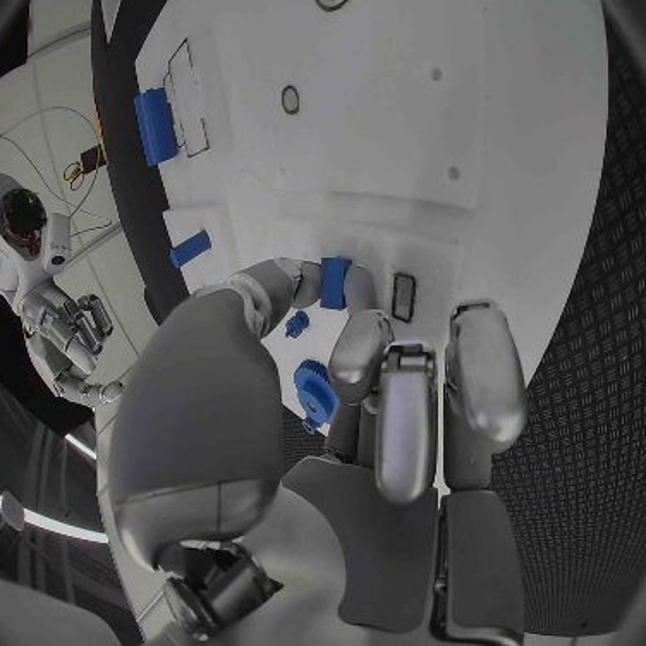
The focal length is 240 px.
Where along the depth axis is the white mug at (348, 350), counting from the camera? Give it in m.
not found
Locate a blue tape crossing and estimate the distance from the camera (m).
not in view
